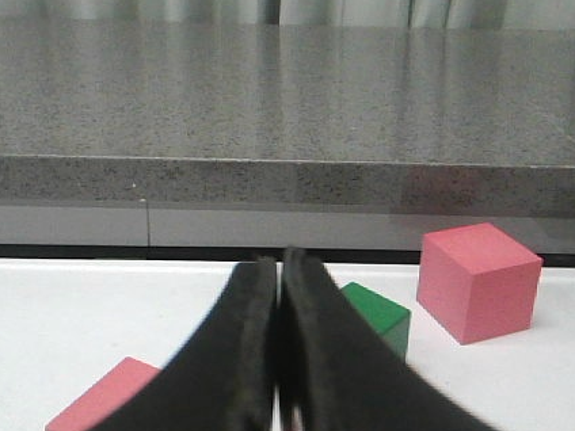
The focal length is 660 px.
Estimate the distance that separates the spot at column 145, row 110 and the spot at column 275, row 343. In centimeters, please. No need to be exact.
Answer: 58
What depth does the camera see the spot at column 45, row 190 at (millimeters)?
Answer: 553
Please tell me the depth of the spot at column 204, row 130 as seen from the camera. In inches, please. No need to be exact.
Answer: 24
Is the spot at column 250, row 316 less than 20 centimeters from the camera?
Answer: Yes.
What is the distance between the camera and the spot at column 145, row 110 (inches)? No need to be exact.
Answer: 26
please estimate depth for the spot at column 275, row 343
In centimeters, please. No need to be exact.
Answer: 11
